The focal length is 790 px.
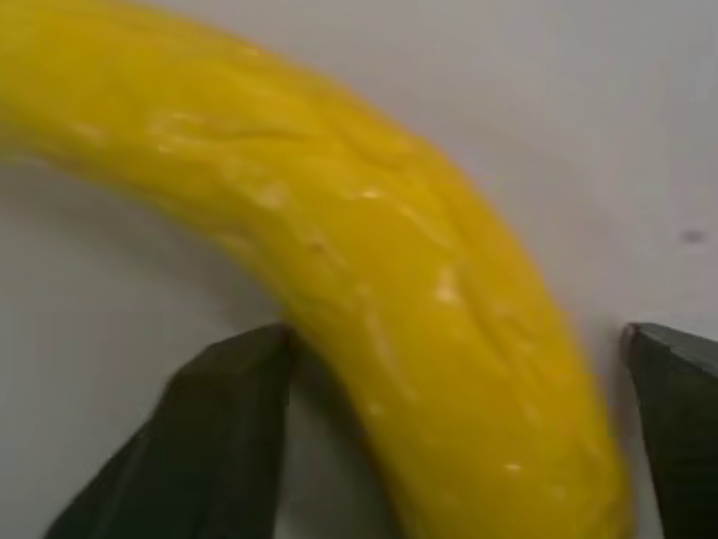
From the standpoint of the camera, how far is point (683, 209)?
9.6cm

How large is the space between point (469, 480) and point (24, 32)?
2.27 inches

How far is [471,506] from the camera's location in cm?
7.2

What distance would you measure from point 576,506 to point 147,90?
0.183 feet

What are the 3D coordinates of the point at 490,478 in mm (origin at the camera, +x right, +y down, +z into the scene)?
(12, 19, 72)

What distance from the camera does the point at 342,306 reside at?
7.3 centimetres

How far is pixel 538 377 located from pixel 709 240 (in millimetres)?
39

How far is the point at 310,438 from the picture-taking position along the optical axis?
0.085 meters

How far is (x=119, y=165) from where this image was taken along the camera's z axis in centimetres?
7.5

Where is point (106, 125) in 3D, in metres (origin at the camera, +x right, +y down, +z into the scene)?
(-0.023, -0.013, 0.072)

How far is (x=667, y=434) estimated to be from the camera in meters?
0.077

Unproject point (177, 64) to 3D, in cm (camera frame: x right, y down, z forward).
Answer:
(-1.6, -1.9, 7.3)

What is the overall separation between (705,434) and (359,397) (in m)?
0.033

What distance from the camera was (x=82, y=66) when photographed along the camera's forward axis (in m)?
0.072

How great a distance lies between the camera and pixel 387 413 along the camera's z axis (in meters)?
0.075

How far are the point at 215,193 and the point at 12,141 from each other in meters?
0.022

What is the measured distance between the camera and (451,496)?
0.239 feet
